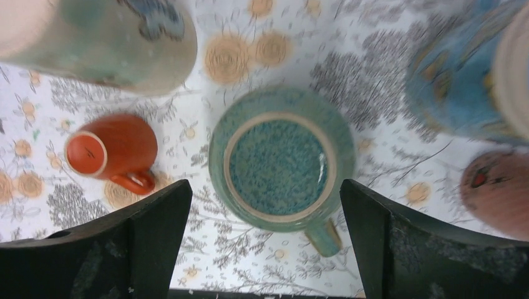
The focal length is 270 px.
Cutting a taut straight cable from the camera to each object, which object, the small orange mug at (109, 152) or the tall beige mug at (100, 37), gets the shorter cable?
The tall beige mug.
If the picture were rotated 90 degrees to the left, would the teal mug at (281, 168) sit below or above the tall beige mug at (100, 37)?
Above.
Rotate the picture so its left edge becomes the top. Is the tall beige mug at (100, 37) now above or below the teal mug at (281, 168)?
Above.
